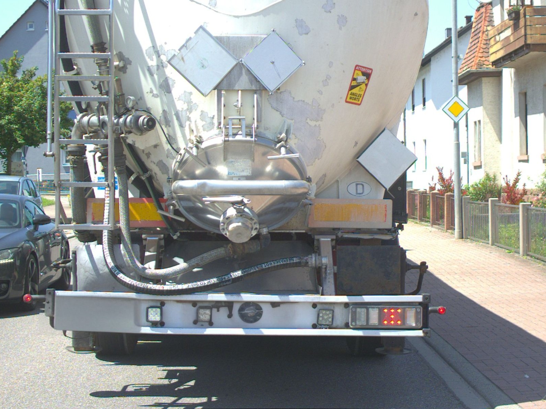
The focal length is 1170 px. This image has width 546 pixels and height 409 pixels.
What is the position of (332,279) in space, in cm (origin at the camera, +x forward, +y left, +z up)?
(734, -38, -47)

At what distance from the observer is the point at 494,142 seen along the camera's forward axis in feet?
113

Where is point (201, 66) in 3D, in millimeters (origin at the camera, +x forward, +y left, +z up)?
(6927, 423, 816)

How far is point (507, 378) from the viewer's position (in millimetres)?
8684

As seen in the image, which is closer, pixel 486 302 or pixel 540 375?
pixel 540 375

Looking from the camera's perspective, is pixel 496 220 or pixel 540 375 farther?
pixel 496 220

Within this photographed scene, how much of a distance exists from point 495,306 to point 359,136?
21.0 feet

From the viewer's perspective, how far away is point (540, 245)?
18529 mm

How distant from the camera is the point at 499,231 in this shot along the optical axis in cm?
2136

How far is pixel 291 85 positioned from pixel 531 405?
271 cm

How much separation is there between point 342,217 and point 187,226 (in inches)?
40.0

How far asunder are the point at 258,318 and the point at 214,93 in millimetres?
1369

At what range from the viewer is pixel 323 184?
24.3ft

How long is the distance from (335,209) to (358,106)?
2.42ft

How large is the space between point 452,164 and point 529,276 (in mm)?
33544

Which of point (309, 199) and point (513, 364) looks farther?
point (513, 364)

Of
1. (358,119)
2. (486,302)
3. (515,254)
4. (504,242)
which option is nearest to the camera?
(358,119)

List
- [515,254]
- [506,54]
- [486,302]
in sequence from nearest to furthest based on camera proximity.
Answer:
[486,302] < [515,254] < [506,54]

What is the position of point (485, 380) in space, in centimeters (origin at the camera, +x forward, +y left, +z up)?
(873, -159, -131)

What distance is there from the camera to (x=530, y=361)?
947 centimetres

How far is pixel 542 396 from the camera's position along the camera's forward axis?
8.01 metres

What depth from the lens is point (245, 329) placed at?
711 cm

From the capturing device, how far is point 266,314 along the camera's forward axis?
704 cm
